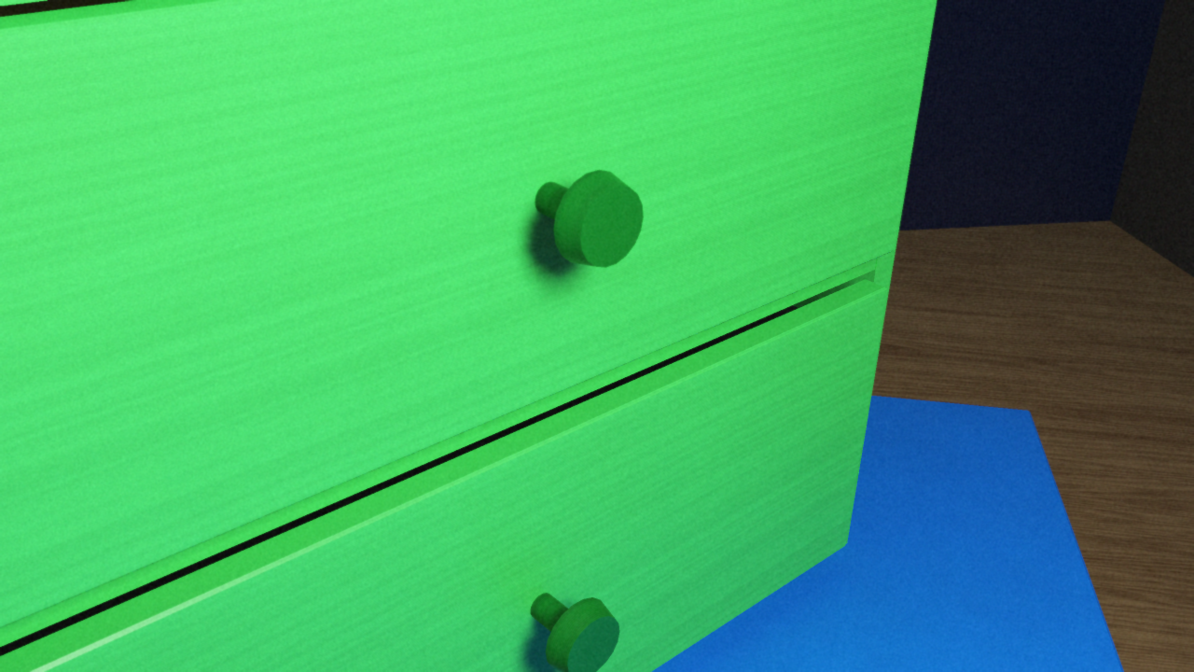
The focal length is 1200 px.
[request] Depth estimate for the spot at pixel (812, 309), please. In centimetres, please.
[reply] 48.6 centimetres
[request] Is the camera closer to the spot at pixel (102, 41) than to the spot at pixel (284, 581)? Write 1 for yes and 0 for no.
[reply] 1
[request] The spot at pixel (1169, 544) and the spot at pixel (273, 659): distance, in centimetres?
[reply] 195.8 centimetres
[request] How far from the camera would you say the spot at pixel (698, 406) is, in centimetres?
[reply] 44.4 centimetres
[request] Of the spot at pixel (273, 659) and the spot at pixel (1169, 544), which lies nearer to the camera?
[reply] the spot at pixel (273, 659)
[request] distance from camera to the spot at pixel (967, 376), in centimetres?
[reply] 246.6 centimetres
